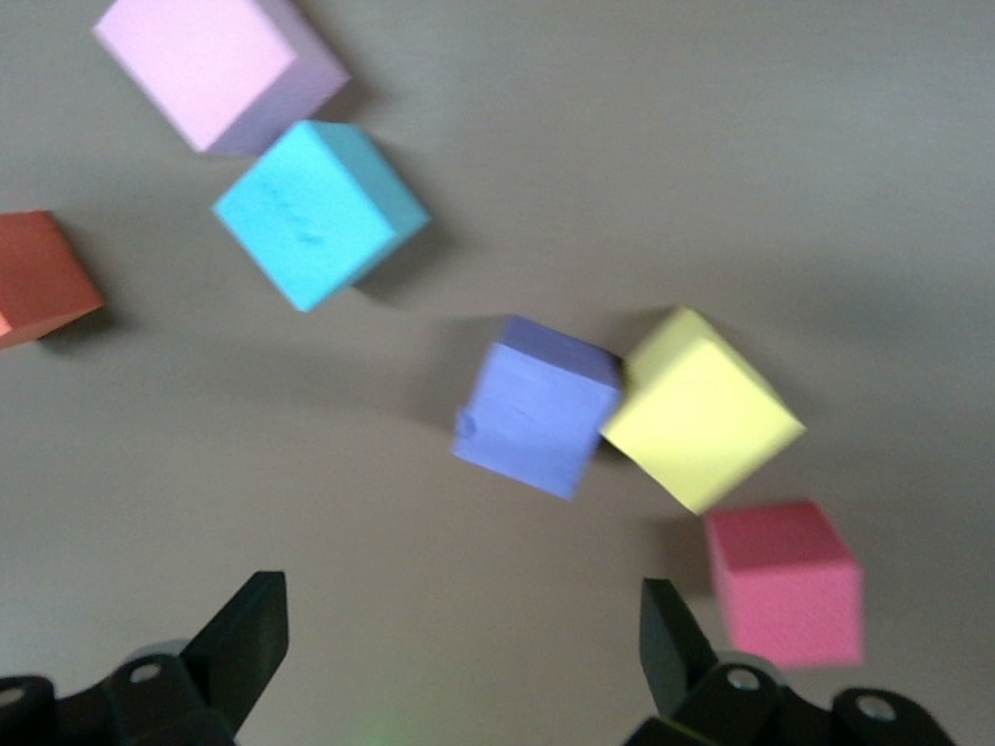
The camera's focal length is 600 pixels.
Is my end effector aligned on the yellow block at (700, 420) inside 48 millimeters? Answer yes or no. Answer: No.
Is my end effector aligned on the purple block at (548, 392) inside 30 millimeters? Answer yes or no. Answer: No.
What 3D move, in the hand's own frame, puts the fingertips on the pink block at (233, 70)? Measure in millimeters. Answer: left 99, up 180 and forward 95
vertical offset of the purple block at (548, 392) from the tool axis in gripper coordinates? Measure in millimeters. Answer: up 47
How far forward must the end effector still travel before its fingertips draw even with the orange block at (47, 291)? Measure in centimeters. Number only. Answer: 16.4
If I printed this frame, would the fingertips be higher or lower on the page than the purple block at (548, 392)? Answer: Lower.
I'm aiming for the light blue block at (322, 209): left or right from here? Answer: left
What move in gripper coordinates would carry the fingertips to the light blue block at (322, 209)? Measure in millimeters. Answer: left 67, up 127 and forward 104
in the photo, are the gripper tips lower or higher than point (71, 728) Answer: Higher.
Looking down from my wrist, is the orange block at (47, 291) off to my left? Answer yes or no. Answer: Yes.
